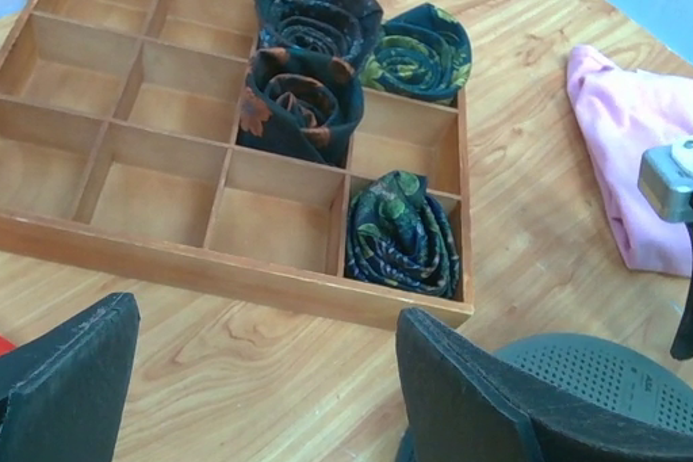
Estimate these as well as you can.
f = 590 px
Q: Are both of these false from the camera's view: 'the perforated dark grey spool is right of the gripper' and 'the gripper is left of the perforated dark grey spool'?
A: No.
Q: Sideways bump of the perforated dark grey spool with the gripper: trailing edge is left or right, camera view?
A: Left.
